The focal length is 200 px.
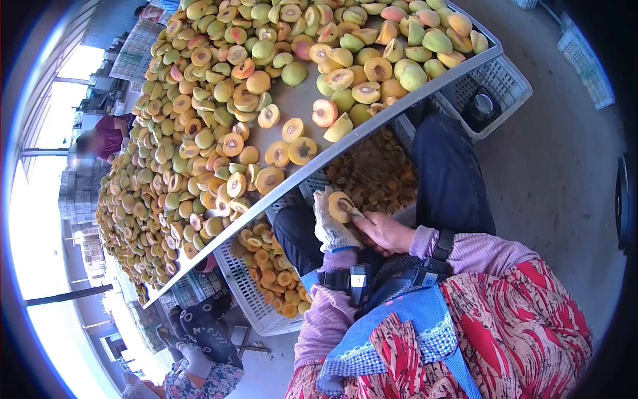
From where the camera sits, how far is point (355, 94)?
36.3cm

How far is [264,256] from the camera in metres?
0.783

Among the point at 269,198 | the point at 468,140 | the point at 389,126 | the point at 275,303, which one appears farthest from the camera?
the point at 275,303

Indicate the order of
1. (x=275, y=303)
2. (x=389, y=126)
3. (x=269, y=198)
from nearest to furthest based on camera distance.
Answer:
(x=269, y=198) < (x=389, y=126) < (x=275, y=303)

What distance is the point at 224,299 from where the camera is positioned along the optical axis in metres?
0.846

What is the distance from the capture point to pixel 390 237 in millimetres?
314

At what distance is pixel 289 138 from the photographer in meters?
0.412

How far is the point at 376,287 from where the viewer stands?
0.354 metres

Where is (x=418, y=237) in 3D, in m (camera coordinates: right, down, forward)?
(0.152, 0.051, 0.292)

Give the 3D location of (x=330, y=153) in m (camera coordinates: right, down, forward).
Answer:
(0.016, -0.094, 0.364)

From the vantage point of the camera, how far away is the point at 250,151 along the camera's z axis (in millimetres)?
473

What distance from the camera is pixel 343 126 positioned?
0.357 metres

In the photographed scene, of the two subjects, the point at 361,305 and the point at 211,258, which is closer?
the point at 361,305

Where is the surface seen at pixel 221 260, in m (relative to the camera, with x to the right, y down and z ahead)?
(-0.419, 0.233, 0.756)

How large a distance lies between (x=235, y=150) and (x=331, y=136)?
0.261 m

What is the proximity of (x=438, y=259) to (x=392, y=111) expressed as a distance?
26.0 centimetres

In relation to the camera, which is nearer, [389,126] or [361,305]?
[361,305]

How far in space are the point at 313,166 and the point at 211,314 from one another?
0.845 m

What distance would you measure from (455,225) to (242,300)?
789 millimetres

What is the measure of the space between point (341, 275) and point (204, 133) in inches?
20.36

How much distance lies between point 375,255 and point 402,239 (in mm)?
87

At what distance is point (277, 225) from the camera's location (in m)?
0.412

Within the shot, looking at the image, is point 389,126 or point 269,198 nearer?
point 269,198
